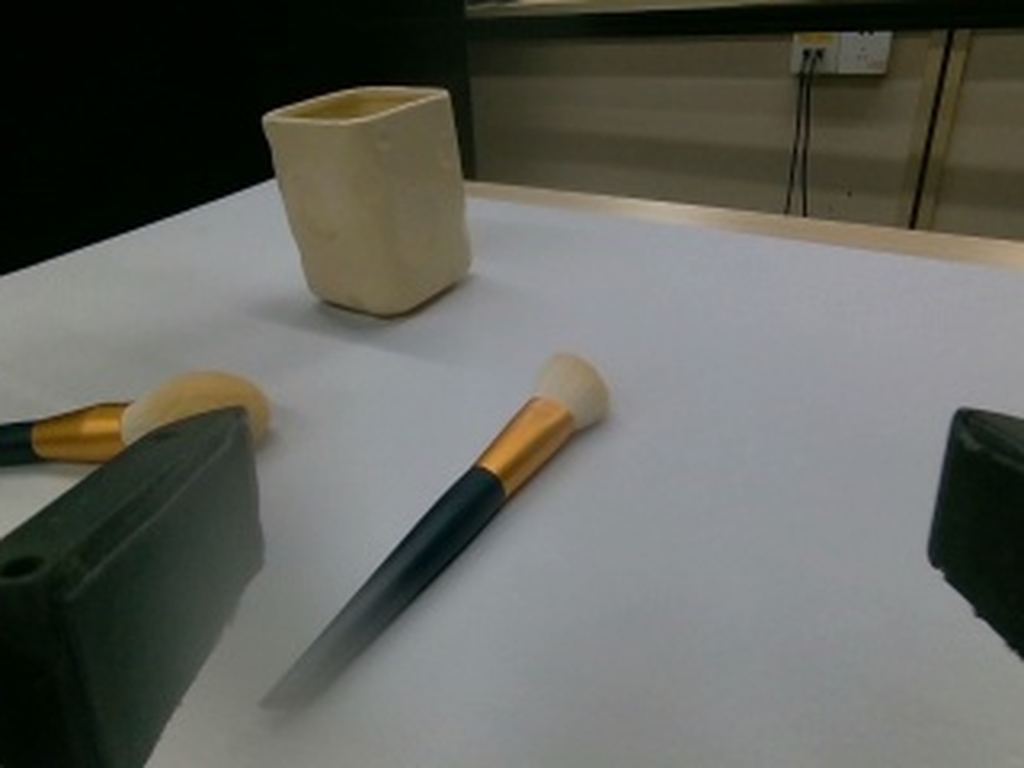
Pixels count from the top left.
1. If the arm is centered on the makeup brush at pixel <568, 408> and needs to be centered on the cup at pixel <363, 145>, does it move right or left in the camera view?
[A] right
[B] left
B
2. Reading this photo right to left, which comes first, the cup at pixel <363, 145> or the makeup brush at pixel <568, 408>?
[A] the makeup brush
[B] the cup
A
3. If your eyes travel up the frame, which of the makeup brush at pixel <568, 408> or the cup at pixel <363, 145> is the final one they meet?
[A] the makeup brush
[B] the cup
B
